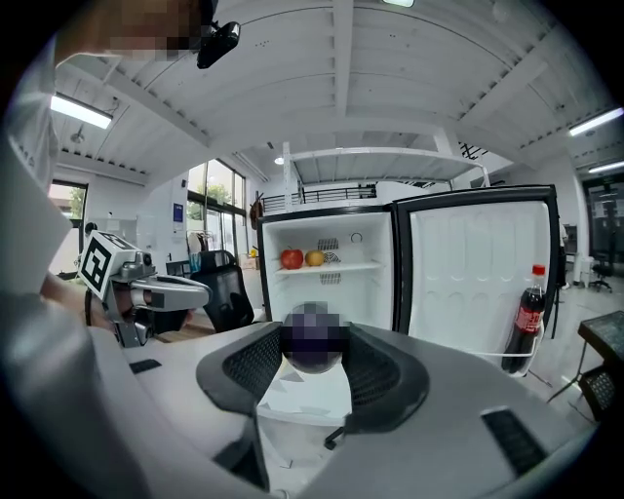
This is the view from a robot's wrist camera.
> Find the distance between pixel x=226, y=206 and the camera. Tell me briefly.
The z-distance from the camera to pixel x=226, y=206 is 4843 mm.
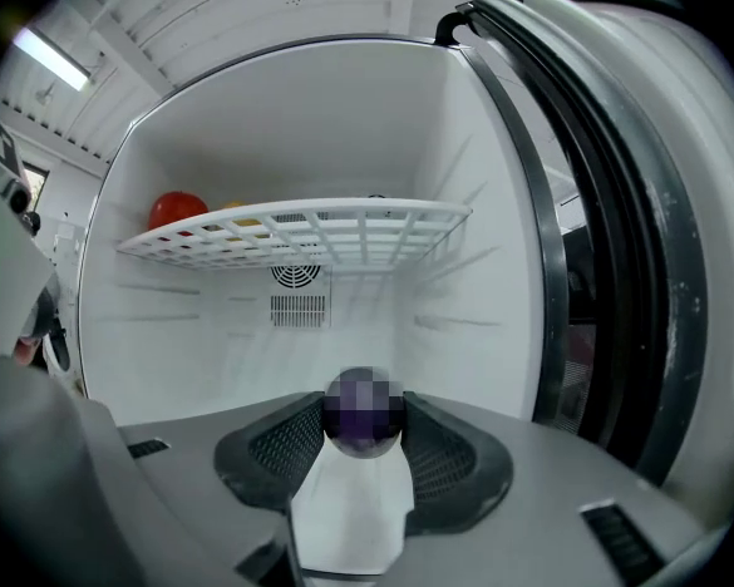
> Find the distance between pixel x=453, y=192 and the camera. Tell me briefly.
The z-distance from the camera to pixel x=453, y=192 is 130 mm.
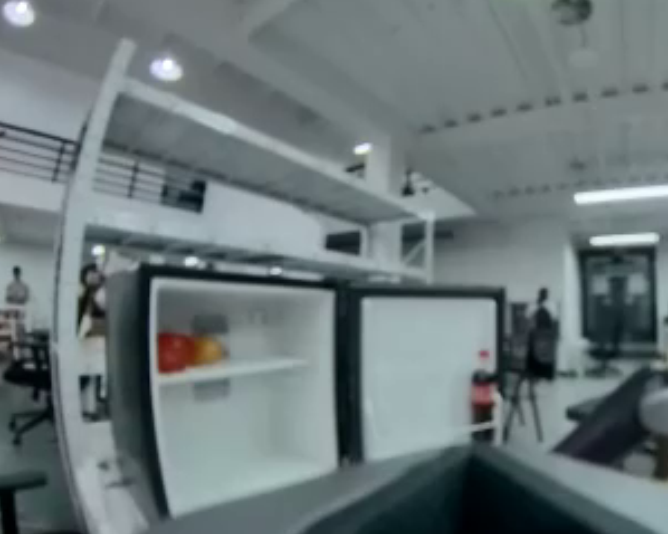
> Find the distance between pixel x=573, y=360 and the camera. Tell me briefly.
The z-distance from the camera to pixel x=573, y=360 is 4141 mm.
